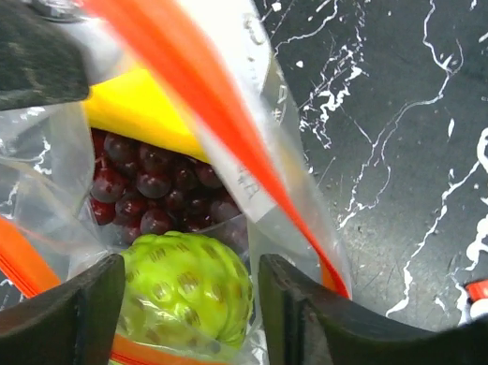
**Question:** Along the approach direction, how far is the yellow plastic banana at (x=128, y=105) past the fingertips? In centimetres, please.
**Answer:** 5.2 cm.

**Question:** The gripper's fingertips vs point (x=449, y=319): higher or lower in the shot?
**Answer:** Higher.

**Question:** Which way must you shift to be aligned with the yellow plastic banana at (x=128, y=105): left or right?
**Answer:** Left.

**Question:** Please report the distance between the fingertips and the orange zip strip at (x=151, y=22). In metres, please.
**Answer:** 0.091 m.

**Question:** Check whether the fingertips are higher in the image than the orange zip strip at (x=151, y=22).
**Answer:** No.

